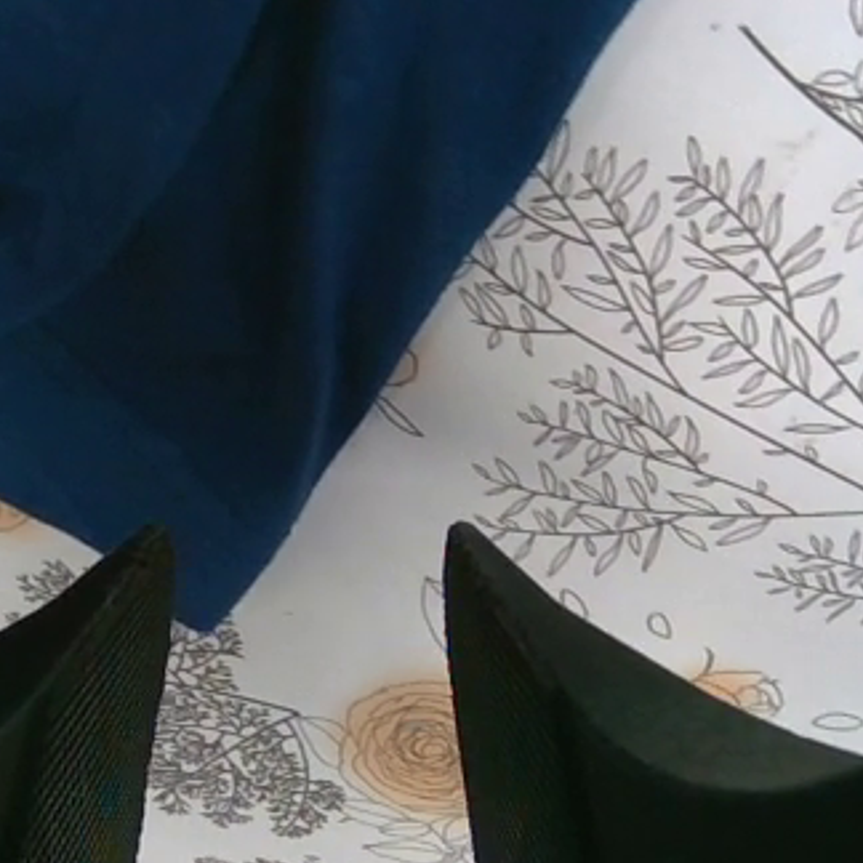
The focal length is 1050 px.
**If the left half of the photo were blacked out, could you still see the part of the floral cloth at (x=789, y=371)?**
yes

**After spinning the image a full circle, would the blue cloth at (x=62, y=115) lie left or right of centre?**
left

**If you stood behind the camera looking the way it points, which hand would be on the side of the blue cloth at (x=62, y=115): left or right?**
left

